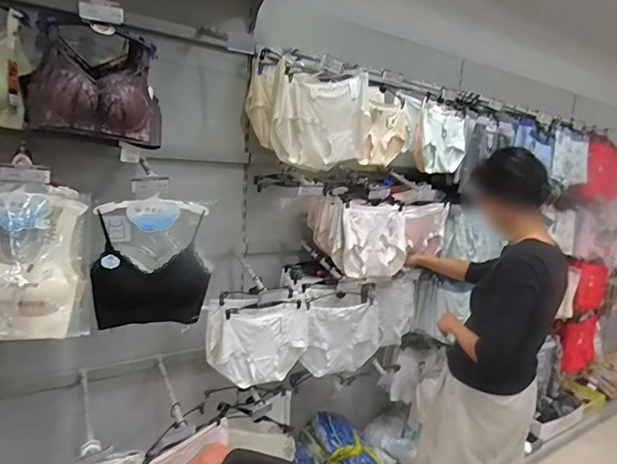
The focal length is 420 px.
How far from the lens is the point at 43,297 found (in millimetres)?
972

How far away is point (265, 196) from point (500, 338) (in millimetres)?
960

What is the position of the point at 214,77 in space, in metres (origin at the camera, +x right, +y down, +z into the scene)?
(-0.355, -0.585, 1.578)

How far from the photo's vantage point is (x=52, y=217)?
0.979 m

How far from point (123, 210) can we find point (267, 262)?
29.94 inches

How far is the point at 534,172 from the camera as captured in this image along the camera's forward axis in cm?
125.4

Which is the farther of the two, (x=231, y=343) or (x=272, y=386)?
(x=272, y=386)

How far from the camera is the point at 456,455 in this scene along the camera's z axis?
4.161 feet

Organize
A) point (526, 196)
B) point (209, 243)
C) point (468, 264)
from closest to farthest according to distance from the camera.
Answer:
point (526, 196) < point (209, 243) < point (468, 264)

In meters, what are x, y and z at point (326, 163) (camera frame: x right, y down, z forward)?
(0.065, -0.239, 1.457)

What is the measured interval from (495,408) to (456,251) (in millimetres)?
800

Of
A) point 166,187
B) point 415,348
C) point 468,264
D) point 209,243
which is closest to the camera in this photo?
point 166,187

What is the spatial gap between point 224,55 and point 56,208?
866 millimetres

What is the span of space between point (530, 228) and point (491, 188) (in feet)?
0.596

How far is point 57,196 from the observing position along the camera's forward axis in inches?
39.19

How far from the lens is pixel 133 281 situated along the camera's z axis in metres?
1.158

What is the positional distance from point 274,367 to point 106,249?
2.302ft

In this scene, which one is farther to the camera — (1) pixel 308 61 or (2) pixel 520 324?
(1) pixel 308 61

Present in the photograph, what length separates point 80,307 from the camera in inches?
38.57

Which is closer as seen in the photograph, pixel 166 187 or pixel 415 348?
pixel 166 187

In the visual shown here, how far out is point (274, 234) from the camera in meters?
1.733

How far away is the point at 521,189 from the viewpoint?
128.0cm

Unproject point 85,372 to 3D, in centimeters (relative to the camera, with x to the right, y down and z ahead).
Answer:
(-75.4, 47.3, 140.7)
